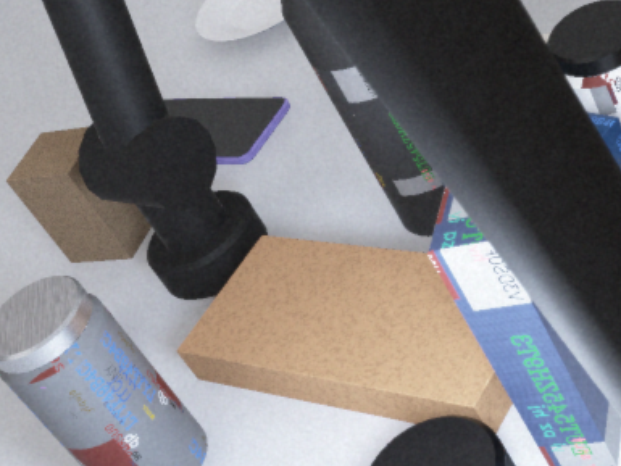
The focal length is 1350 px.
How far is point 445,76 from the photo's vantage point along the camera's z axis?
0.298m

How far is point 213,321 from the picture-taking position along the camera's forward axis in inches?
36.20

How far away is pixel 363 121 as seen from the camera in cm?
87.0

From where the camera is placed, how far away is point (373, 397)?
81.2 cm

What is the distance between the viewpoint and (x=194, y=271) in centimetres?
97.5

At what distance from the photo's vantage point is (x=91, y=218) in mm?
1057

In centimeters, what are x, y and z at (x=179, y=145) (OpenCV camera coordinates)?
(-8.9, -6.0, 93.9)

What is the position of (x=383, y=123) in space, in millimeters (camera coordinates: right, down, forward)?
(46, -70, 865)

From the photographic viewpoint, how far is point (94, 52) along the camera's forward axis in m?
0.903

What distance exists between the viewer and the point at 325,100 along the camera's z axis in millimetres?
1121

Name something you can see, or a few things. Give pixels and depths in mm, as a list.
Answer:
- box [73, 205]: 1053 mm
- plate [242, 4]: 1308 mm

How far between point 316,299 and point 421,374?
0.120 metres
